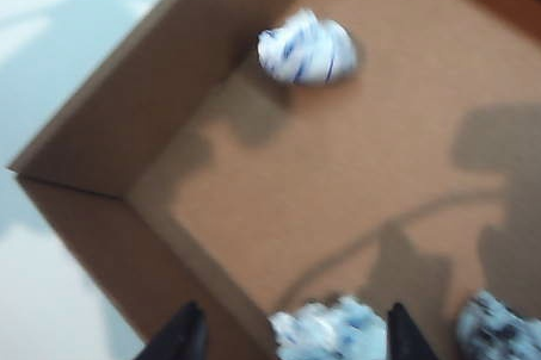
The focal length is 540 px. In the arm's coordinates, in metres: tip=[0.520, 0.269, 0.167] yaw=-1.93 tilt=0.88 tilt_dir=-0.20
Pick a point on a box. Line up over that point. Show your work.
Box: at (522, 144)
Going straight down, the gripper lands at: (388, 309)
Gap right in the image: about 0.054 m
Gap up in the image: about 0.063 m
Image right, in the arm's axes = (cos(yaw), sin(yaw)) = (cos(-1.93), sin(-1.93)) = (-0.352, -0.936)
Image up, in the arm's axes = (-sin(yaw), cos(yaw)) = (0.936, -0.352)
Move = gap right * image right + gap up * image up = 0.054 * (-0.352, -0.936) + 0.063 * (0.936, -0.352) = (0.040, -0.073) m
New position = tip + move = (0.520, 0.269) + (0.040, -0.073) = (0.560, 0.196) m
Length of the move = sqrt(0.040^2 + (-0.073)^2) = 0.083 m
Lined up to begin with (within 0.02 m)? 0.083 >= 0.02, so no
